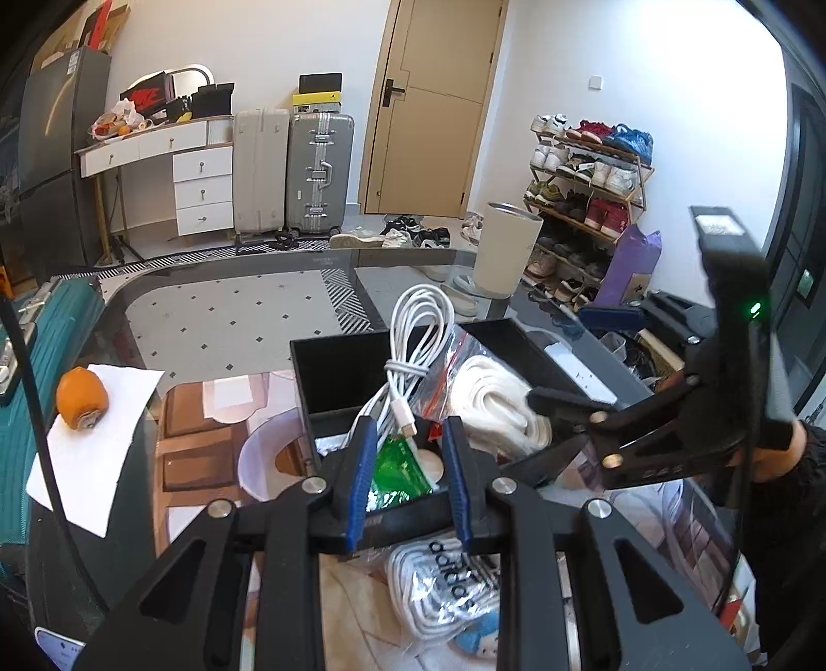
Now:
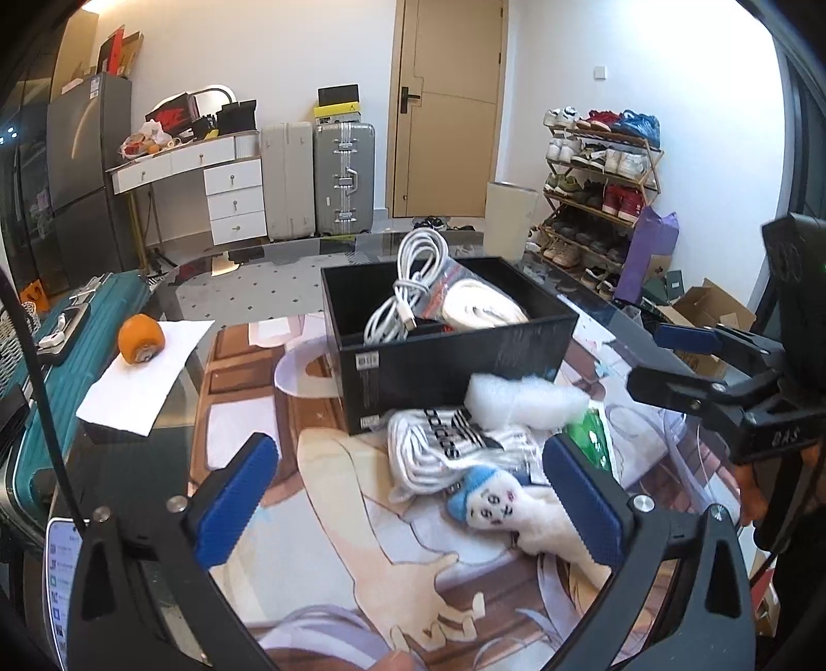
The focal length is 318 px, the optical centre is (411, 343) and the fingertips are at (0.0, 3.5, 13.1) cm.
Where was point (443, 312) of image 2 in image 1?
[449, 410]
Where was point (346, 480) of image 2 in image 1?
[344, 619]
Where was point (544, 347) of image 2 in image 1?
[563, 454]
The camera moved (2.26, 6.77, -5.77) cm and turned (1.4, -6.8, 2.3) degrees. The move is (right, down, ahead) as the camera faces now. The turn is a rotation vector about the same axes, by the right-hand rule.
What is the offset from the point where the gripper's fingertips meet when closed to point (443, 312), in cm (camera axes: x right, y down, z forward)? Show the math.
Same point in image 1: (449, 410)
Lens distortion: small
Corrected for the turn = (449, 410) rotated by (-1.4, 6.8, -2.3) degrees = (491, 417)
Parallax in y = 417 − 312 = 105 px
Pixels from centre = 417 − 343 = 74 px
Depth = (focal length × move down − pixels from centre × move ahead) ÷ parallax = (318 × 6.77 − 74 × (-5.77)) ÷ 105 = (2152.86 − (-426.98)) ÷ 105 = 2579.84 ÷ 105 = 24.6 cm
Right of the camera = (x − centre x) × depth ÷ focal length = (443 − 411) × 24.6 ÷ 318 = 2.5 cm
Down from the camera = (y − centre y) × depth ÷ focal length = (312 − 343) × 24.6 ÷ 318 = -2.4 cm
From the fingertips = (right, down, depth) − fingertips = (2.5, -2.4, 24.6) − (0.0, 3.5, 13.1) = (2.5, -5.9, 11.5) cm
Between the fingers? no
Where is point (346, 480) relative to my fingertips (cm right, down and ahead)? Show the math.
Same point in image 1: (344, 619)
Lens distortion: too large to triangulate
Depth by eye ≈ 17.9 cm
Right of the camera ≈ -4.0 cm
Down from the camera ≈ 8.4 cm
From the fingertips = (right, down, depth) − fingertips = (-4.0, 8.4, 17.9) − (0.0, 3.5, 13.1) = (-4.0, 4.9, 4.8) cm
Between the fingers? no
